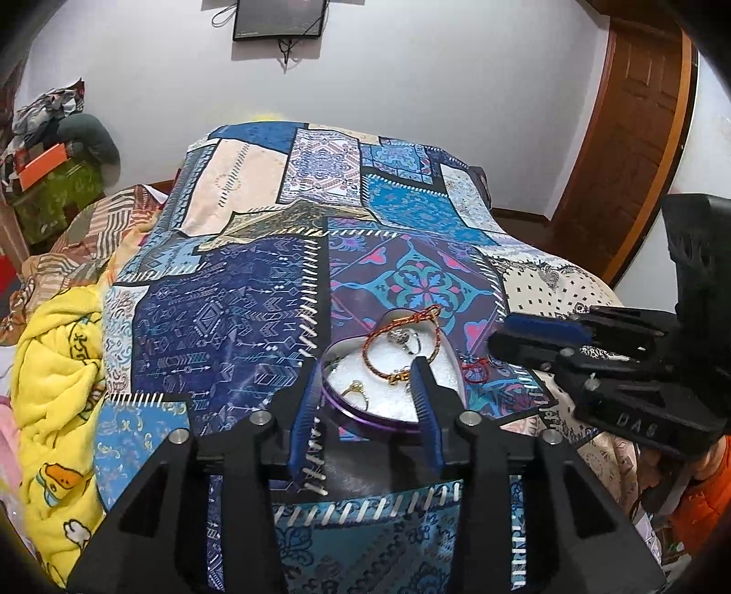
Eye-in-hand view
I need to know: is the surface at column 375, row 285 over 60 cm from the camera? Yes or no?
No.
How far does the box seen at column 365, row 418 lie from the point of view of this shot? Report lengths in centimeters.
15.6 cm.
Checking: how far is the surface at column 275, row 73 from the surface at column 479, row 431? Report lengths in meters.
1.468 m.
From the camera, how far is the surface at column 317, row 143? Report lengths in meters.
0.629 m.
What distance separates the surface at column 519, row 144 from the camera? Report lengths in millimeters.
1472 mm.
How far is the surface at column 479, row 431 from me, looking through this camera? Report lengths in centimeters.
7.1 cm.
